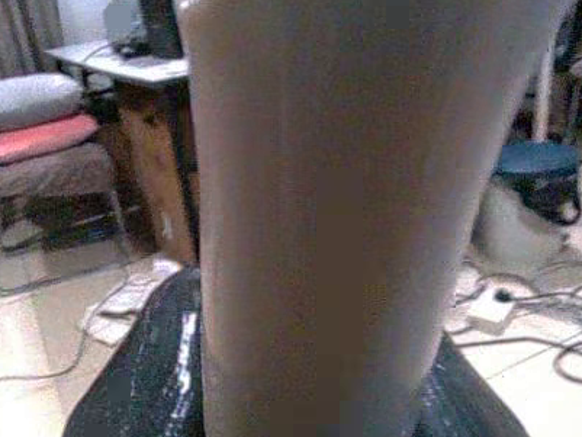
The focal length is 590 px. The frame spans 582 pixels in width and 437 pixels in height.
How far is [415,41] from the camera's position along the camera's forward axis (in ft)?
0.182

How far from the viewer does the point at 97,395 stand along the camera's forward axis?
0.206 ft

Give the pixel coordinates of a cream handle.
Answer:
(340, 182)

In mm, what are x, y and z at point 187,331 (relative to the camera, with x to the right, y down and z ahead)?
(-11, 13, 64)

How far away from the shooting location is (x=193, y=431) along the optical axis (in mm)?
59

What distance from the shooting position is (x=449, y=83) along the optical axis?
58 mm

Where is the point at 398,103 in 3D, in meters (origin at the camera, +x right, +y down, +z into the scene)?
(0.010, -0.011, 0.057)

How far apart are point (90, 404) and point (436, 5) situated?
0.174 ft

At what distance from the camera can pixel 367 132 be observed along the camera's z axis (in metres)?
0.058

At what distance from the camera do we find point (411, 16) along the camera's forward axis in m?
0.054

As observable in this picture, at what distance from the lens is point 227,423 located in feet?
0.183

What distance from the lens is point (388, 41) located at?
0.055m
